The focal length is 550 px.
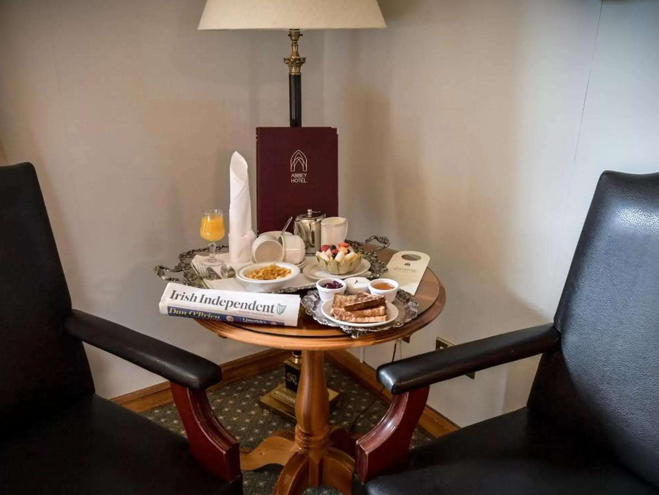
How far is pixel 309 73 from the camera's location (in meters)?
2.10

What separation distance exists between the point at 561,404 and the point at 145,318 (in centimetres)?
139

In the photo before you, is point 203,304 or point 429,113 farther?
point 429,113

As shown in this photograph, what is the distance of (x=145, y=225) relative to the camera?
1.88 m

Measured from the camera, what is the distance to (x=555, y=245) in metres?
1.49

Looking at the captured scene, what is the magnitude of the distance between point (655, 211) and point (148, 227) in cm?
148

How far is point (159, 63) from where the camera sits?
177 cm

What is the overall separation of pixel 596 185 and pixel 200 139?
49.1 inches

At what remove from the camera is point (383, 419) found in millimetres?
1150

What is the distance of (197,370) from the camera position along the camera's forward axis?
1083 millimetres

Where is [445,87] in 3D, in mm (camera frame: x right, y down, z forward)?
(342, -472, 1694)

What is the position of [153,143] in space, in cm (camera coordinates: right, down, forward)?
(-58, -34, 182)

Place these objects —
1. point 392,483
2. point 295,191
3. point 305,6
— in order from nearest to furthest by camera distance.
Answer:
1. point 392,483
2. point 305,6
3. point 295,191

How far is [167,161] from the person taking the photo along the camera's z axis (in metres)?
1.86

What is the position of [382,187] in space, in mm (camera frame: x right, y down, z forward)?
(187, -214, 2016)

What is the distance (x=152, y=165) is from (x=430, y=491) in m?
1.34

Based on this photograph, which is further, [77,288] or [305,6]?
[77,288]

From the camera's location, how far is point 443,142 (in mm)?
1739

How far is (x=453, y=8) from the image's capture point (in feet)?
5.33

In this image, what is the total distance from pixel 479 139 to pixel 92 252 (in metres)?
1.27

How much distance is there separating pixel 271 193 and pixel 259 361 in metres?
0.94

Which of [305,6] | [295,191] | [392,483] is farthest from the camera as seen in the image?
[295,191]

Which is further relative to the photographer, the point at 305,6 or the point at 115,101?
the point at 115,101
